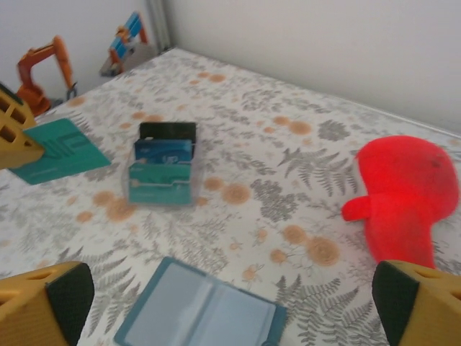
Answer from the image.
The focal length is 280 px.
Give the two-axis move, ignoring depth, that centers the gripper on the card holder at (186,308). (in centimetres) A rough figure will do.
left 5cm, down 20cm
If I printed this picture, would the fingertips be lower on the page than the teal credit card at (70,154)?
yes
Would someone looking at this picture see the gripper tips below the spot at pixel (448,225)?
yes
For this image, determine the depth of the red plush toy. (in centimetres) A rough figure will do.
approximately 33cm
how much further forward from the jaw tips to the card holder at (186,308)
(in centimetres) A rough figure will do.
approximately 15cm
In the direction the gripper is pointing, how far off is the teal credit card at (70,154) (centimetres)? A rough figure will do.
approximately 14cm
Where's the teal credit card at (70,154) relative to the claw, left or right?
left
